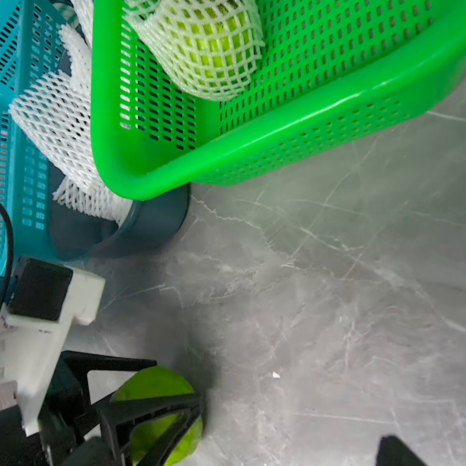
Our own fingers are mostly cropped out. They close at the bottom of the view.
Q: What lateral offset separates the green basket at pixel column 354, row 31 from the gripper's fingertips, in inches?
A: right by 3.2 inches
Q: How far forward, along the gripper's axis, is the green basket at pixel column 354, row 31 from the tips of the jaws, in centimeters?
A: 20.4 centimeters
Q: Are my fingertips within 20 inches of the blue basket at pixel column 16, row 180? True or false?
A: true
